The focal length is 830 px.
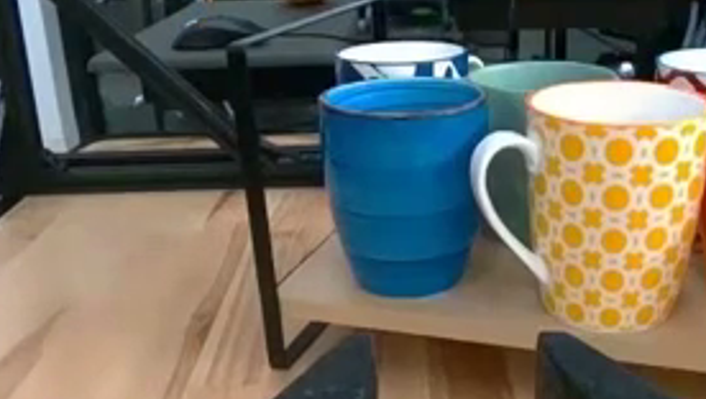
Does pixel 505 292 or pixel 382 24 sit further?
pixel 382 24

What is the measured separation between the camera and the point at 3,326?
20.98 inches

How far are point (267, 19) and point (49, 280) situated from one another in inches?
31.70

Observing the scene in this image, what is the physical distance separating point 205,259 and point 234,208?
107mm

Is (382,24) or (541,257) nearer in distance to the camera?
(541,257)

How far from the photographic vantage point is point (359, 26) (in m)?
0.719

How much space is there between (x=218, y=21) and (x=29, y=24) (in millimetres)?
393

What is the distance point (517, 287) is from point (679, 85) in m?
0.141

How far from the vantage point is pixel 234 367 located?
0.469 m

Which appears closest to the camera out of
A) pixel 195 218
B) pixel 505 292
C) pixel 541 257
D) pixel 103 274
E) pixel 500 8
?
pixel 541 257

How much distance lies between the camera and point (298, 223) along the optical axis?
2.226ft

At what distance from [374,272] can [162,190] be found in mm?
388

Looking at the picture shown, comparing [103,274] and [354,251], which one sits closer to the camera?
[354,251]

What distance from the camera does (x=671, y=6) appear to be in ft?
3.263

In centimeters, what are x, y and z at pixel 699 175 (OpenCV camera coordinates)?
(15.5, -1.1, 36.5)

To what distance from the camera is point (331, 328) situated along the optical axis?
1.647 feet

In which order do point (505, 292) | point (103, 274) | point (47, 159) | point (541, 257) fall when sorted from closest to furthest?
point (541, 257)
point (505, 292)
point (103, 274)
point (47, 159)

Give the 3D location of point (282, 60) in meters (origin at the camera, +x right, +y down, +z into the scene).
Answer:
(-0.087, -0.174, 1.050)

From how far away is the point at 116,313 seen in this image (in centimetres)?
54.4

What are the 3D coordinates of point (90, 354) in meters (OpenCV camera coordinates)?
(-0.155, 0.092, 0.494)

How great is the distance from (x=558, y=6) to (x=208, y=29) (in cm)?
48.2

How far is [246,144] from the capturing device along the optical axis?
1.381ft

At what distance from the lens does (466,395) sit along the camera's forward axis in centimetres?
43.0
